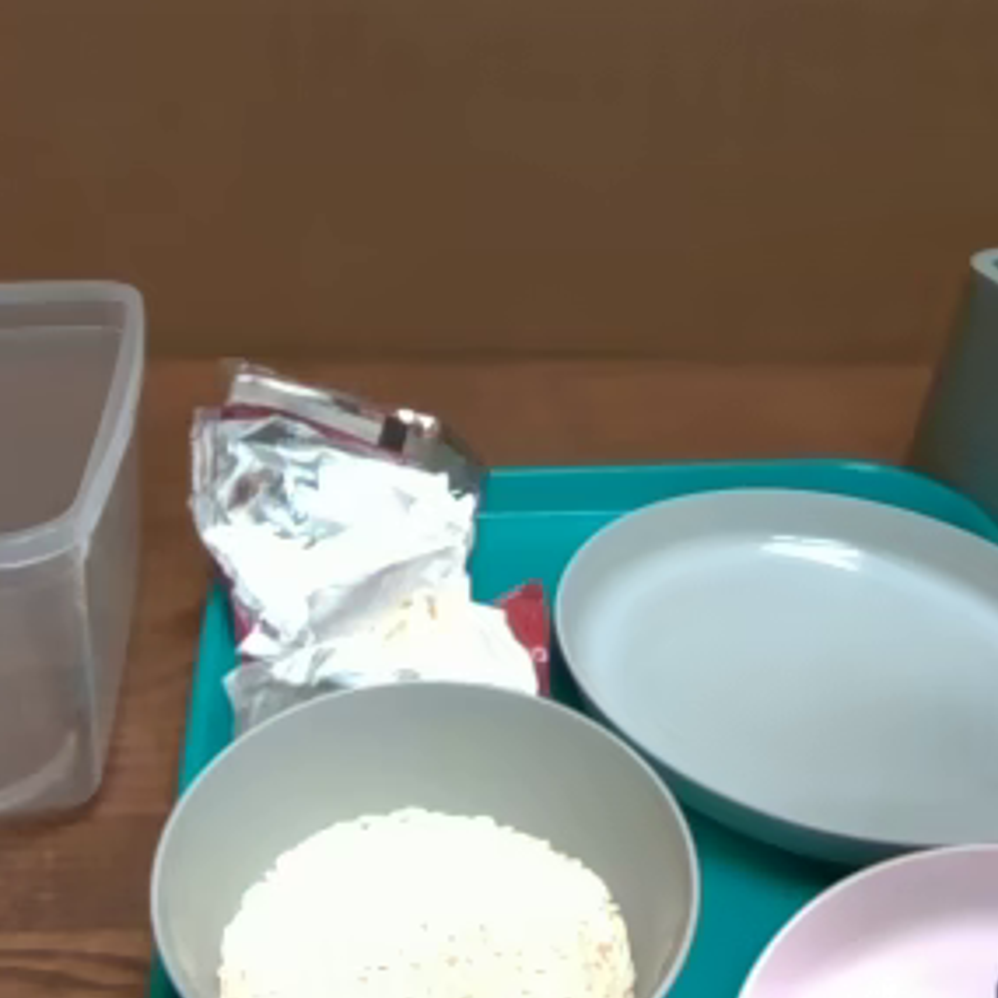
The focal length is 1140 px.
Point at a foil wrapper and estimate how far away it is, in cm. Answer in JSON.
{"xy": [337, 484], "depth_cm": 38.8}
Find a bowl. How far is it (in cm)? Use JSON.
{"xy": [439, 747], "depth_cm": 30.3}
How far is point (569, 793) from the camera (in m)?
0.292
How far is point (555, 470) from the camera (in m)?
0.477
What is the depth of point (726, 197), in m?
0.590
